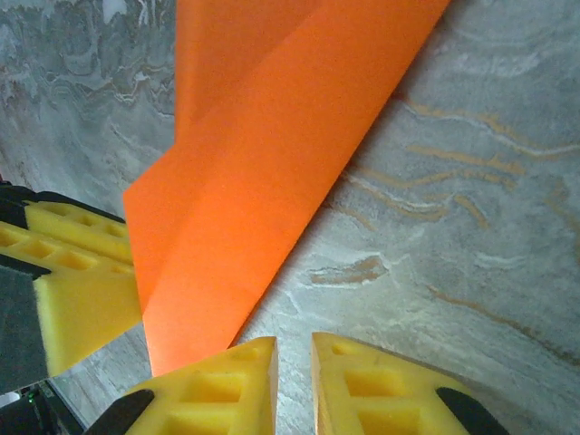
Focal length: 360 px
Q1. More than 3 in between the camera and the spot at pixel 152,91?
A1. yes

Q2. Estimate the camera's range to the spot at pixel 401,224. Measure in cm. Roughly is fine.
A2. 8 cm

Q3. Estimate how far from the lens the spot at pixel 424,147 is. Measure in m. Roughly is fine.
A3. 0.07 m

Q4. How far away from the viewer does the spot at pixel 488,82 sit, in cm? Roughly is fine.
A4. 6 cm

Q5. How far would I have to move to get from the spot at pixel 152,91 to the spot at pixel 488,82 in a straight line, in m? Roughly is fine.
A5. 0.12 m

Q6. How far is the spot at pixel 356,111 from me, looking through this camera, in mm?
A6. 81 mm

